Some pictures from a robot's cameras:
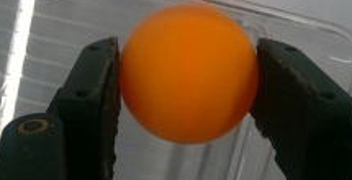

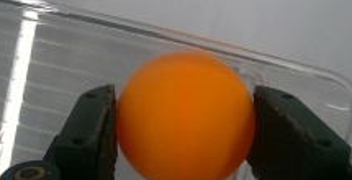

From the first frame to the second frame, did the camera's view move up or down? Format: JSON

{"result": "up"}

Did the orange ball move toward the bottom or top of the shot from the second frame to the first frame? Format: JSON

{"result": "top"}

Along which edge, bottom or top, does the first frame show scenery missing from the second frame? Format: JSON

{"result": "bottom"}

